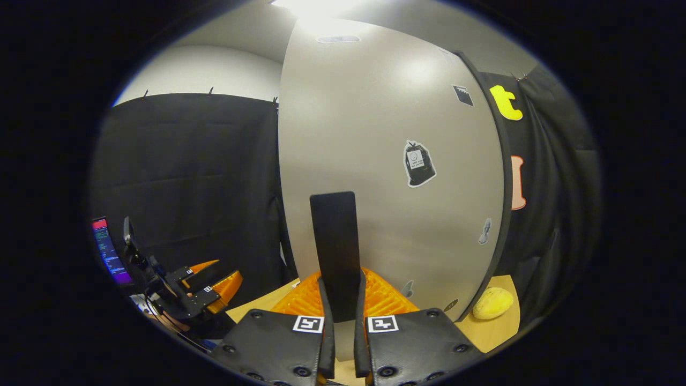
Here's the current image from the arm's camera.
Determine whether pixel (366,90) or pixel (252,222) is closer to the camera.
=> Pixel (366,90)
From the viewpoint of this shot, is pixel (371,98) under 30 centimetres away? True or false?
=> True
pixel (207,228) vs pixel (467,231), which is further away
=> Pixel (207,228)
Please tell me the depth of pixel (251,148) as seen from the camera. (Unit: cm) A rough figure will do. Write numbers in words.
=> Seventy-four centimetres
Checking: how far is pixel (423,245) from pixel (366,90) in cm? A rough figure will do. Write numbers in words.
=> Eighteen centimetres
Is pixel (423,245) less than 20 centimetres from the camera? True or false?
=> True
